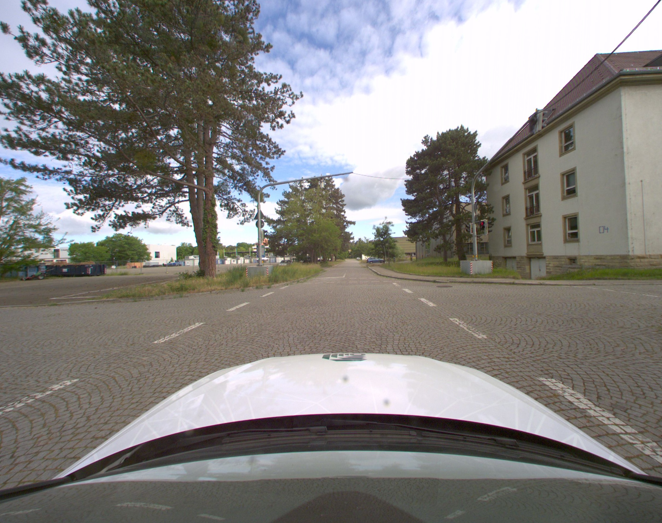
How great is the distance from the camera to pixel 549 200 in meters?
22.0

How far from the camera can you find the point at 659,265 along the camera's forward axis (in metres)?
15.5

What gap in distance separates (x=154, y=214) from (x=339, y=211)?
140 feet

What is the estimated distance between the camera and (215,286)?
45.5ft

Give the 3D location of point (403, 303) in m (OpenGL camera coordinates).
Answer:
(2.21, -1.25, -7.93)

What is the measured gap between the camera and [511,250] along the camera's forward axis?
27902 mm

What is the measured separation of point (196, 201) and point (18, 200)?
72.4ft

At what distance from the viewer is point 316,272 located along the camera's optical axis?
2805 cm

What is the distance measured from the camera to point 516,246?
27.0m

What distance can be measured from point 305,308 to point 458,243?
25.8m

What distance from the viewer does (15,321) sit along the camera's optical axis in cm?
785

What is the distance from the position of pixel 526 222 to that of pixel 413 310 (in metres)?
25.6

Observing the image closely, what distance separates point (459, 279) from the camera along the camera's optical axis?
15.5 meters

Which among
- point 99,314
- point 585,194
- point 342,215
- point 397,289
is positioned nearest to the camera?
point 99,314

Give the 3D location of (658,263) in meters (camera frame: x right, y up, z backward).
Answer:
(20.22, -0.11, -15.53)

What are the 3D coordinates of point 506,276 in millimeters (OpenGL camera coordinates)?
(10151, -858, -14907)

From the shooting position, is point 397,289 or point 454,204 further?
point 454,204

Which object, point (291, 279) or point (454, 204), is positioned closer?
point (291, 279)

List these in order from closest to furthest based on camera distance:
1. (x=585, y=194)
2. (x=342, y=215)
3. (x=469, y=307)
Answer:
(x=469, y=307) → (x=585, y=194) → (x=342, y=215)

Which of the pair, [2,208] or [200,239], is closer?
[200,239]

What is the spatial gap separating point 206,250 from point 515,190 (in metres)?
29.6

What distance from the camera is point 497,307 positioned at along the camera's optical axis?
710 cm

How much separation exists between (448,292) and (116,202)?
20278mm
